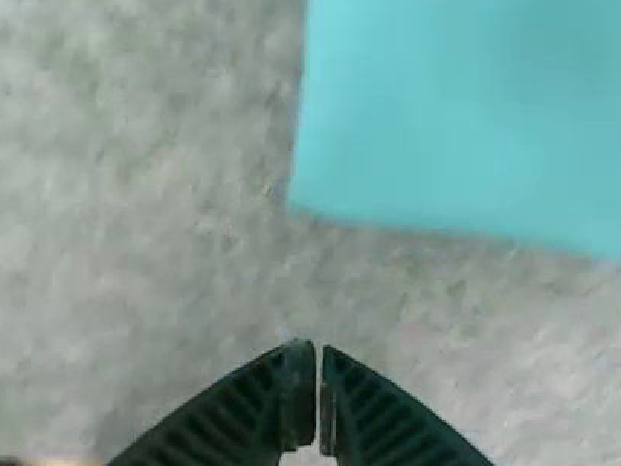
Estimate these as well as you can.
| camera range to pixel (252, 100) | 7.4 inches |
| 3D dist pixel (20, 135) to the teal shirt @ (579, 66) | 6.1 inches |
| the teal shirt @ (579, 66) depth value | 6.8 inches |
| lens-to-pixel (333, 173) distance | 7.7 inches |
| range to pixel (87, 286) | 8.8 inches |
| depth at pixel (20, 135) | 8.0 inches |
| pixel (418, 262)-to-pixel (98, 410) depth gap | 1.7 inches |
